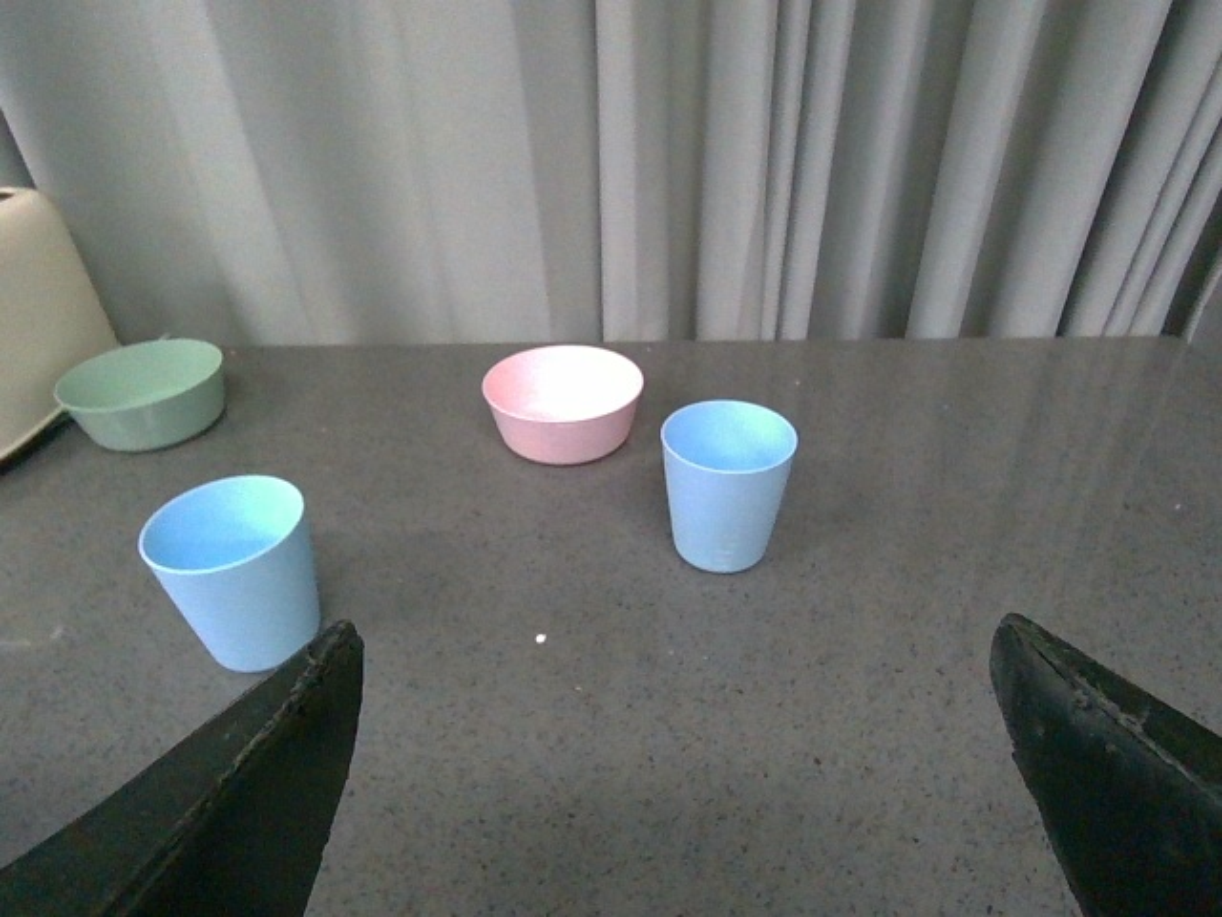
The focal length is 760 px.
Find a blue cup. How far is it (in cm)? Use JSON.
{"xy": [728, 449], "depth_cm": 47.3}
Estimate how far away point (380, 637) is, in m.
0.41
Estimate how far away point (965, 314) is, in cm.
74.3
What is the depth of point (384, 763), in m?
0.35
